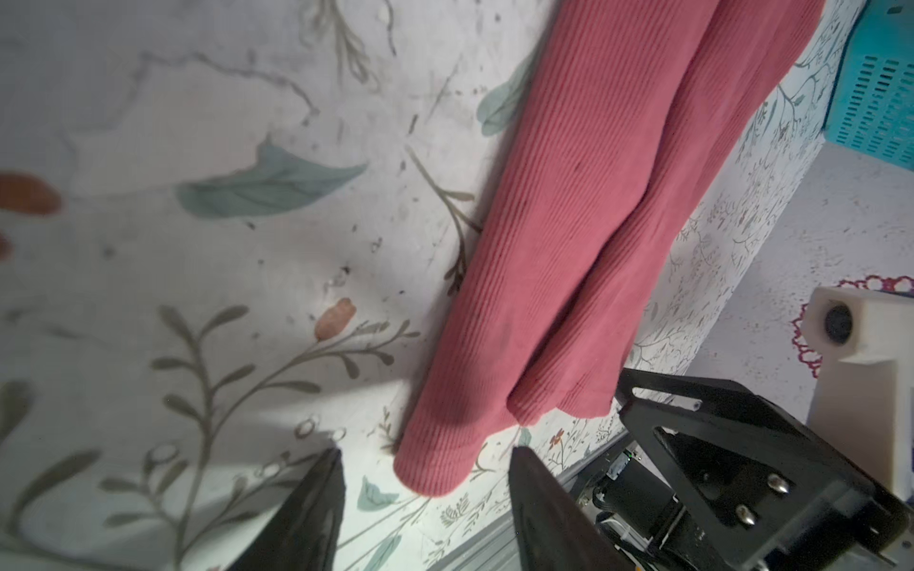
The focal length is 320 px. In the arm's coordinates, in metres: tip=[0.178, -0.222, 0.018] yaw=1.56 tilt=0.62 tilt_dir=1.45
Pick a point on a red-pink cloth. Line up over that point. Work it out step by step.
Red-pink cloth: pixel (655, 78)
Where the gripper would land: (407, 437)
Error right in the image ~ 0.082 m
Error up in the image ~ 0.093 m
Image right, in the arm's axes = (cos(yaw), sin(yaw)) = (cos(1.56), sin(1.56)) = (0.011, 1.000)
Image up, in the arm's axes = (-sin(yaw), cos(yaw)) = (-1.000, 0.011)
Move = error right * image right + error up * image up = 0.082 * (0.011, 1.000) + 0.093 * (-1.000, 0.011) = (-0.092, 0.083) m
Target = tip + move = (0.178, -0.222) + (-0.092, 0.083) = (0.086, -0.139) m
Length of the move = sqrt((-0.092)**2 + 0.083**2) = 0.124 m
Lined up to begin with (within 0.02 m)? 0.124 >= 0.02, so no
